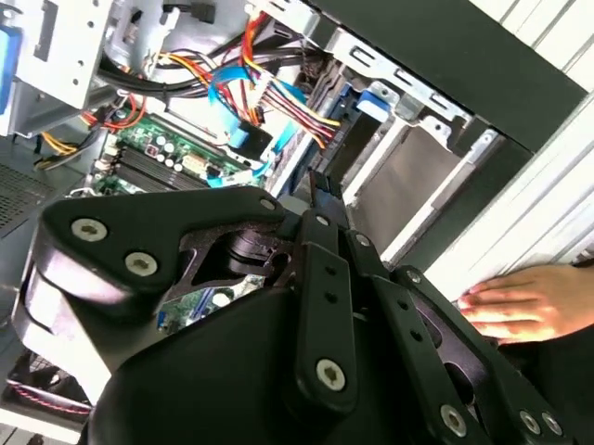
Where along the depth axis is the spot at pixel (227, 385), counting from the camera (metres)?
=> About 0.062 meters.
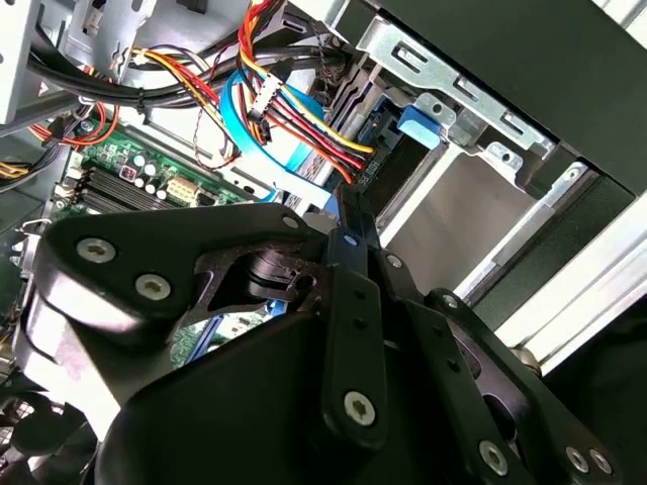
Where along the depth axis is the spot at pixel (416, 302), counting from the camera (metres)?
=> About 0.105 meters.
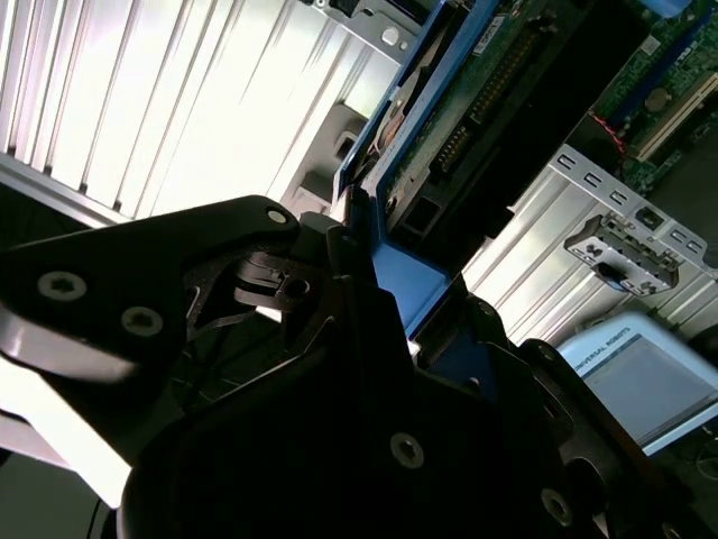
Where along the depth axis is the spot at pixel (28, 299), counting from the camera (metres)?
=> About 0.064 meters.
